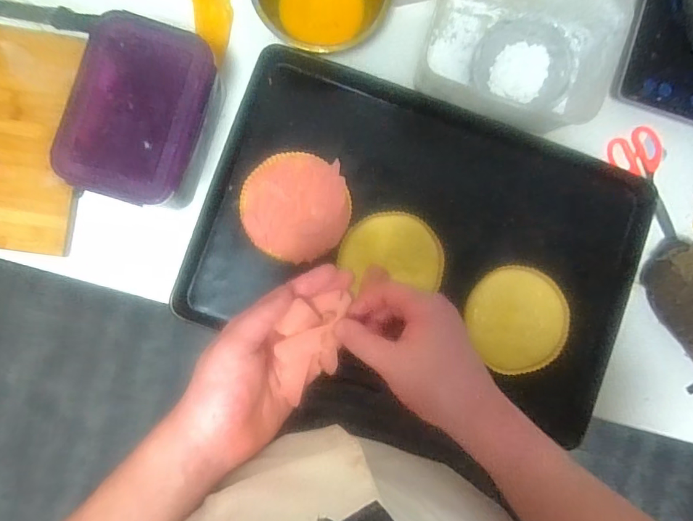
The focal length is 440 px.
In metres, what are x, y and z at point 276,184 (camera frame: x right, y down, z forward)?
(-0.096, -0.104, 0.607)

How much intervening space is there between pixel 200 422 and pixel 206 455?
0.081ft

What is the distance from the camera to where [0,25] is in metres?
0.599

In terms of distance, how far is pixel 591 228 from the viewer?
2.145 ft

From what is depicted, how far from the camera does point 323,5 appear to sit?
639mm

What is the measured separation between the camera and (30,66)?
604 millimetres

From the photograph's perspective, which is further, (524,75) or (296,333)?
(524,75)

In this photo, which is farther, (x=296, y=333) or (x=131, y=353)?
(x=131, y=353)

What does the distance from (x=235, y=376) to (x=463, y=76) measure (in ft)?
1.750

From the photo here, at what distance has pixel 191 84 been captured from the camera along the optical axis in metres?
0.518

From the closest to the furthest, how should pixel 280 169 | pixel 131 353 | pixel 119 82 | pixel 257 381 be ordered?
pixel 257 381
pixel 119 82
pixel 280 169
pixel 131 353

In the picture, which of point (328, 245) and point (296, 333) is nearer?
point (296, 333)

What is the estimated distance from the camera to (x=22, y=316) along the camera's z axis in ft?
4.781

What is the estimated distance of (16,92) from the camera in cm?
60.6

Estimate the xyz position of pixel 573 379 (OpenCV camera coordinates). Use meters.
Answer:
(0.335, 0.175, 0.651)

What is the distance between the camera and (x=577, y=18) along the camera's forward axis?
582mm

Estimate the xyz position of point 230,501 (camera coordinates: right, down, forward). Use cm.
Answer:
(-7.6, 15.8, 28.9)

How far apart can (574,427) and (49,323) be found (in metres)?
1.540

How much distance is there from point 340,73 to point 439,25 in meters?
0.157

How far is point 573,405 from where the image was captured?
2.117 ft

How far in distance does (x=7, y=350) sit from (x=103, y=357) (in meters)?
0.352

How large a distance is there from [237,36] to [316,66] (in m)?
0.121

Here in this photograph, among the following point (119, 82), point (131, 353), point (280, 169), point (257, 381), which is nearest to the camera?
point (257, 381)
